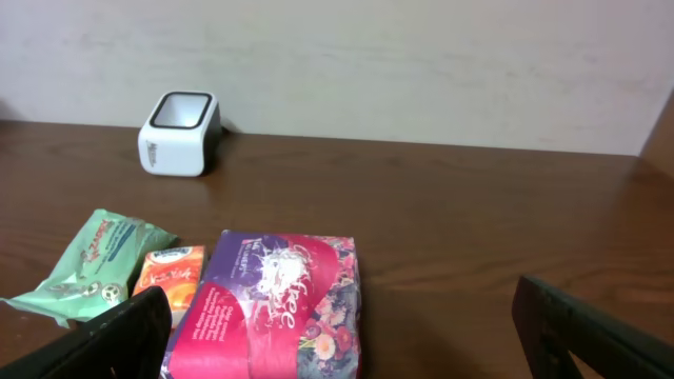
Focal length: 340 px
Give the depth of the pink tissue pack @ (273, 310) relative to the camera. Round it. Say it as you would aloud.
twenty-two centimetres

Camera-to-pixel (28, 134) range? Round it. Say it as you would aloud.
fifty-six centimetres

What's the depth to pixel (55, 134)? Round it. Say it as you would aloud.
fifty-six centimetres

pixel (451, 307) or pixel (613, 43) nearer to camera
pixel (451, 307)

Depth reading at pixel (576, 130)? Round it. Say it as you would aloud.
fifty-eight centimetres

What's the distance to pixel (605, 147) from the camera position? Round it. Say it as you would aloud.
sixty centimetres

